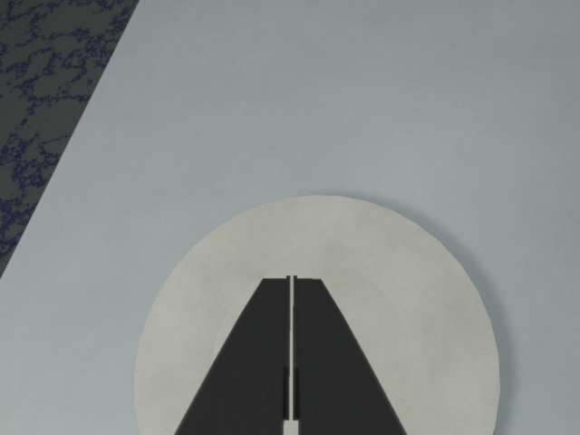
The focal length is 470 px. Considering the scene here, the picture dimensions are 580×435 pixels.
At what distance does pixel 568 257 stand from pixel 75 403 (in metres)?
0.34

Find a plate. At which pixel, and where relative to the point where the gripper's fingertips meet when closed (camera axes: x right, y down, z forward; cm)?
(374, 290), offset (5.5, 2.7, 18.4)

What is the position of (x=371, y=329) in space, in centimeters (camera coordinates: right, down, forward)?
(5.1, 7.1, 29.5)

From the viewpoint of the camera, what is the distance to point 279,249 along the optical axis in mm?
331

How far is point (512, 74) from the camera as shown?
38.1 centimetres

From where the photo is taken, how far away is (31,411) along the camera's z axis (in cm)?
31.3

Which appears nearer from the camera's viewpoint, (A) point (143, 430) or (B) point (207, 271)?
(A) point (143, 430)

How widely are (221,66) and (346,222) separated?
0.22 meters

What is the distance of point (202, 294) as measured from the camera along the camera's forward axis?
321 millimetres

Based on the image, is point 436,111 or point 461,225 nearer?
point 461,225

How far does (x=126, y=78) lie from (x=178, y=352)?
0.29 meters

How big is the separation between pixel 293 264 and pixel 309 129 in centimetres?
12.5

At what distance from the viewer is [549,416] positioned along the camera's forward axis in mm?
258

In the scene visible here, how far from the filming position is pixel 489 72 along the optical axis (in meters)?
0.39

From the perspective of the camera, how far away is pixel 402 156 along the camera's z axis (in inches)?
14.20

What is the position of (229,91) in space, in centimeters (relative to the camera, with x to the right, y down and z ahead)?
(-5.6, -11.6, 43.0)

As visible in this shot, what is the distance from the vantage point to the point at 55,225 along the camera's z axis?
389mm

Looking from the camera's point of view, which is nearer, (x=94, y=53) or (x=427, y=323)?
(x=427, y=323)
